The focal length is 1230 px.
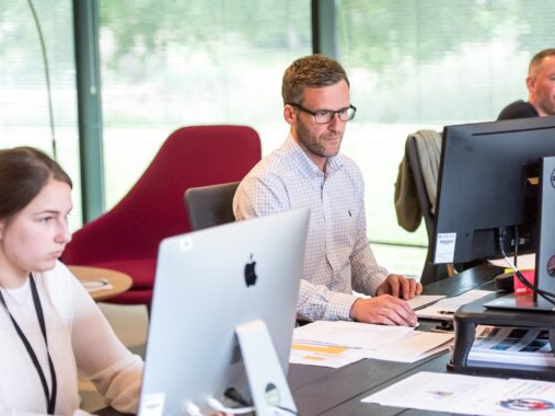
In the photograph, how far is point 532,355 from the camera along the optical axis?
2.44 meters

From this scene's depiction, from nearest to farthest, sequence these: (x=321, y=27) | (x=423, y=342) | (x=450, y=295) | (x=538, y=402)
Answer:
(x=538, y=402)
(x=423, y=342)
(x=450, y=295)
(x=321, y=27)

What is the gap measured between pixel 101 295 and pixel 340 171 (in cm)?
126

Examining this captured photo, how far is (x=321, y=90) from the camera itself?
3.30 m

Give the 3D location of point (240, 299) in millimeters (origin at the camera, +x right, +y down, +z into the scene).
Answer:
(-56, 139, 1861)

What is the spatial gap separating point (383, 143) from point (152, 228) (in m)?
1.36

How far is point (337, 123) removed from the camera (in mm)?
3315

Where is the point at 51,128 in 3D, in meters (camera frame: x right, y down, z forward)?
(-1.30, -0.46, 7.09)

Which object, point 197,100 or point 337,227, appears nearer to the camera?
point 337,227

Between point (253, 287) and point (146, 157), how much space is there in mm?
5304

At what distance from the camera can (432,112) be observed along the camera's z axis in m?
6.11

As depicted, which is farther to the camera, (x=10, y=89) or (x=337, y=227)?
(x=10, y=89)

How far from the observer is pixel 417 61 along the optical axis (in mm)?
6119

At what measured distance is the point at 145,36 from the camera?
275 inches

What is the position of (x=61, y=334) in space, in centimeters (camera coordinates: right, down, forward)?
(-43, 25, 245)

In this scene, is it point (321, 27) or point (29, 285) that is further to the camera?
point (321, 27)

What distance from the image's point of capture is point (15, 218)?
7.55 feet

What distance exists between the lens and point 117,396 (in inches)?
92.9

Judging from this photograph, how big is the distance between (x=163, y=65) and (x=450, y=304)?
4201 millimetres

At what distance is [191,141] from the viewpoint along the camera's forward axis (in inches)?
224

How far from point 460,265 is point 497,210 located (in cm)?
171

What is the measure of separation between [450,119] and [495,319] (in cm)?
369

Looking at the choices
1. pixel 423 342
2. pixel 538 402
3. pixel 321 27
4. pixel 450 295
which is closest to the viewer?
pixel 538 402
